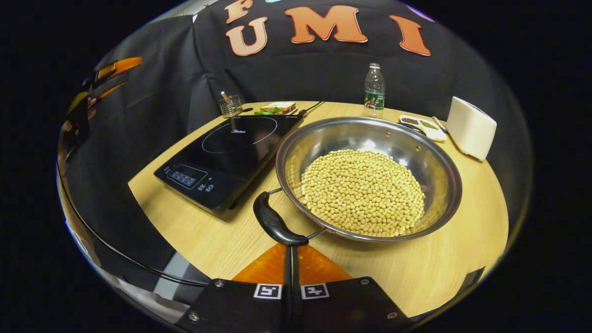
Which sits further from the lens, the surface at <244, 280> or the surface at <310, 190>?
The surface at <310, 190>
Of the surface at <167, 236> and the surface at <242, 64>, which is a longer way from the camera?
The surface at <242, 64>
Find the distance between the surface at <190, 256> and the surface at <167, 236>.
0.081 m
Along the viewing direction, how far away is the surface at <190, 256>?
0.168 m
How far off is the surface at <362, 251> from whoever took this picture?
0.164 m
